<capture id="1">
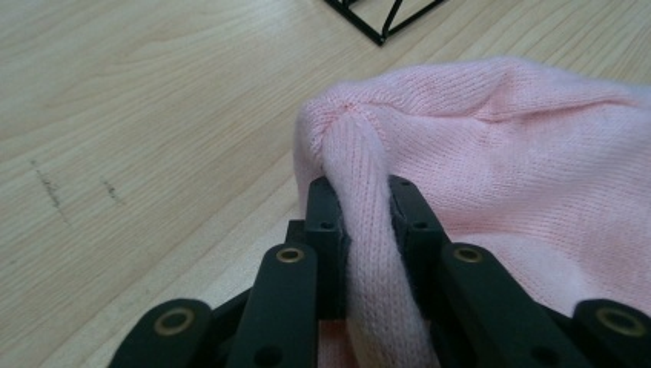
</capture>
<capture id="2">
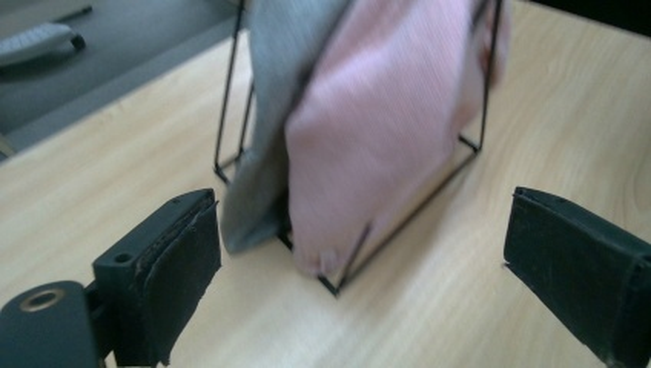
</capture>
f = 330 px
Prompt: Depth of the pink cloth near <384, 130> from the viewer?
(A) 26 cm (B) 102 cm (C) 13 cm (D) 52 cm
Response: C

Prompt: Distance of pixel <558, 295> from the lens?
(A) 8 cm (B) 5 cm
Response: A

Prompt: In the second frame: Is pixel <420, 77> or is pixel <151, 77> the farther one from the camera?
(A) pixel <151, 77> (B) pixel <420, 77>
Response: A

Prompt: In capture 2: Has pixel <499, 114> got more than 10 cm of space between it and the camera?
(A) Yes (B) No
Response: A

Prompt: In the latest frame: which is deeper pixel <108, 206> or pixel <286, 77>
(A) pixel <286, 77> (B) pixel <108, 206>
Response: B

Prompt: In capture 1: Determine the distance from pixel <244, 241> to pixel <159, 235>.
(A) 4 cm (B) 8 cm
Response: A

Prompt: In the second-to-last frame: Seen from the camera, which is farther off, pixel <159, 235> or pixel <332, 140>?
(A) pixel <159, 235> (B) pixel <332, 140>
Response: A

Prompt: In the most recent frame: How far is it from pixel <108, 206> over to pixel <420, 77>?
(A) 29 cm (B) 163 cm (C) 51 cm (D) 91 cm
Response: A

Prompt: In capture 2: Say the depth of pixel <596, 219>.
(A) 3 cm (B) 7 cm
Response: B

